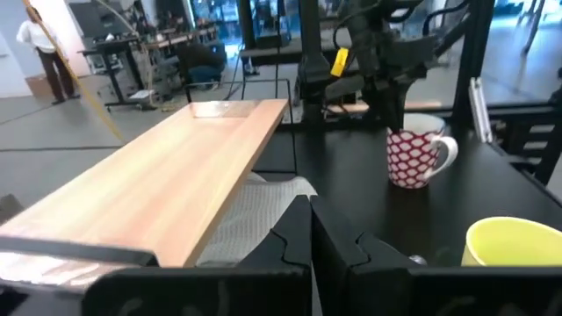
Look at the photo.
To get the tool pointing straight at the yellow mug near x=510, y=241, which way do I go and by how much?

Approximately 20.4 cm to the right and 10.8 cm down.

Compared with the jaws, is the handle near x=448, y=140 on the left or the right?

Going by the photo, right.

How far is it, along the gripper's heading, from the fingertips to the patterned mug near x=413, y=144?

31.5 cm ahead.

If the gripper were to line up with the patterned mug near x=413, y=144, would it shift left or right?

For the patterned mug near x=413, y=144, it's right.

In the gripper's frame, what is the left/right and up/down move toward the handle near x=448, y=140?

Aligning the claw with the handle near x=448, y=140 in the end effector's frame takes 22.6 cm to the right and 5.6 cm down.

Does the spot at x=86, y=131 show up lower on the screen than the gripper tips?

No.

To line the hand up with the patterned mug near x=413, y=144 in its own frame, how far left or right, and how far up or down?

Aligning the claw with the patterned mug near x=413, y=144 in the end effector's frame takes 18.5 cm to the right and 6.7 cm down.

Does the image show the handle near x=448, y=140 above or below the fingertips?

The handle near x=448, y=140 appears above the fingertips in the image.

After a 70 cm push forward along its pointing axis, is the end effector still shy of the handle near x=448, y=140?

no

